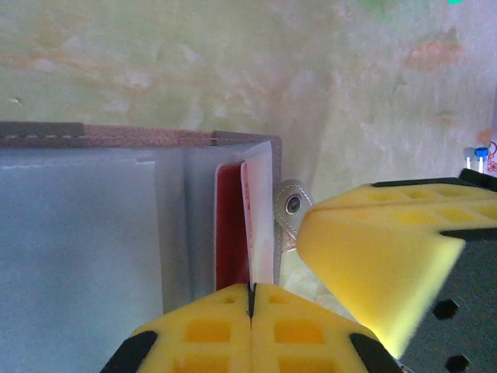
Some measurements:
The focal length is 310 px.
Prompt: Where is the red card left-right relative to the gripper fingers, and how far? Give it in inches.
Response: left: 0.3 in

Prompt: Project the fingertip-to-red card vector onto the approach axis: how long is it?
a) 0.2 in
b) 0.4 in
c) 0.9 in
Response: c) 0.9 in

